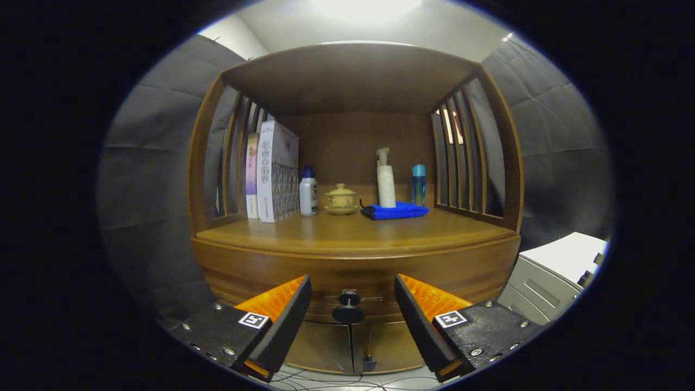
In terms of distance from the camera, does the pump bottle at pixel (385,179) exceed the blue cloth at pixel (395,210)?
Answer:
Yes
Tell me which of the dark round knob at pixel (348,309) and the small white bottle at pixel (308,191) sits nearer to the lens. Use a full sentence.
Answer:
For the dark round knob at pixel (348,309) versus the small white bottle at pixel (308,191), closer to the camera is the dark round knob.
what depth is the blue bottle at pixel (418,184) at
Report lengths in inches. Use a full sentence.
Answer:
By my estimate, the blue bottle at pixel (418,184) is 17.6 inches from the camera.
The countertop stand boxes at pixel (277,171) — depth (inches)? Use a full sentence.
Answer:
The estimated depth of the countertop stand boxes at pixel (277,171) from the camera is 13.9 inches.
